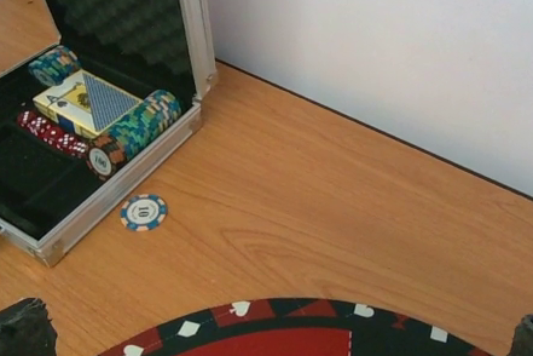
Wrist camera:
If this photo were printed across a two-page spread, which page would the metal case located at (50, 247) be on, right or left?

Left

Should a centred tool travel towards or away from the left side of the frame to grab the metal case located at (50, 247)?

Towards

